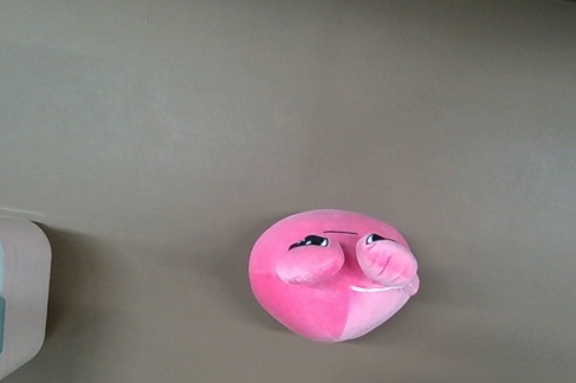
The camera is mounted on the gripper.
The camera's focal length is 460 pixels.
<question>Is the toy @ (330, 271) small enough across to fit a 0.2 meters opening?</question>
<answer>Yes.</answer>
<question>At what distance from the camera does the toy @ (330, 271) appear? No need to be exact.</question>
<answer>Depth: 40 centimeters.</answer>
